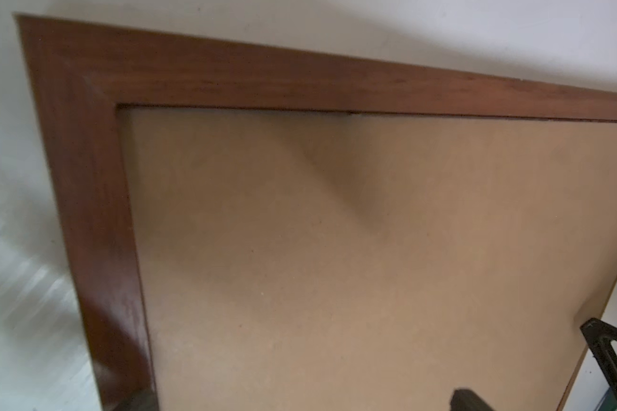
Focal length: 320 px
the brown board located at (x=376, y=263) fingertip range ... 0.07 metres
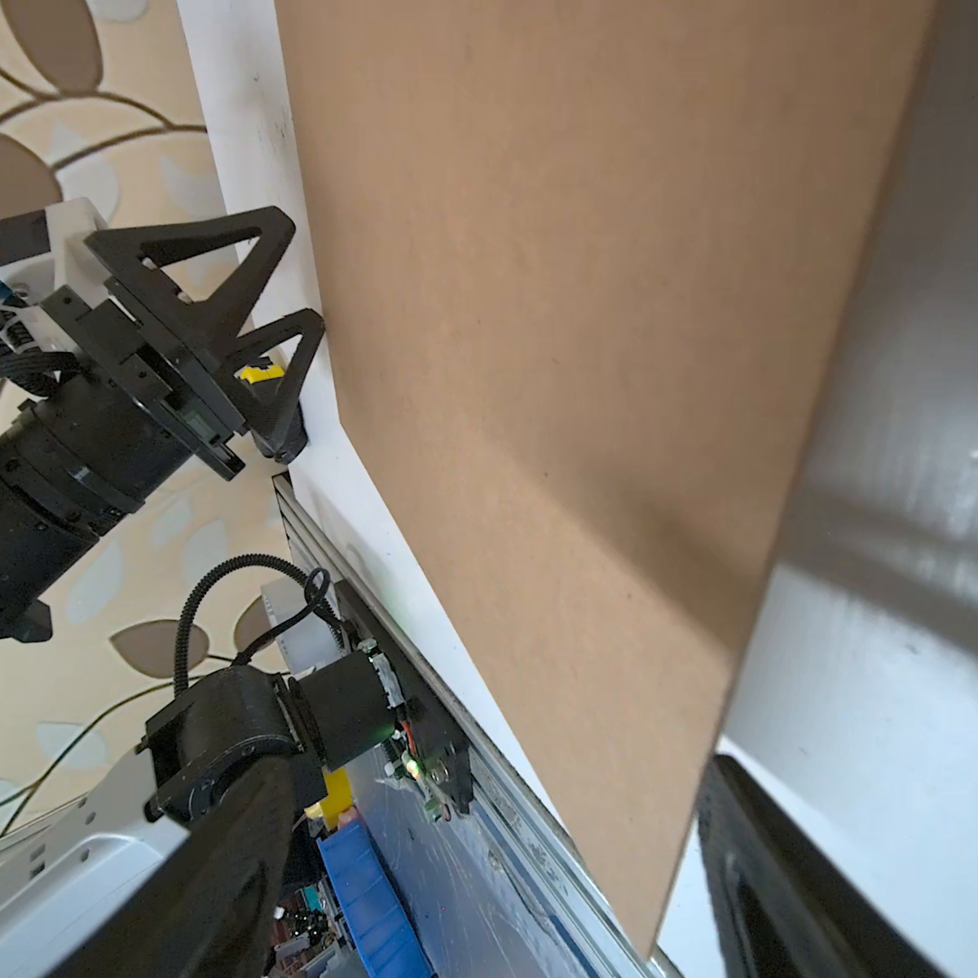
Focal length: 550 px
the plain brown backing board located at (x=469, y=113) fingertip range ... 0.14 metres
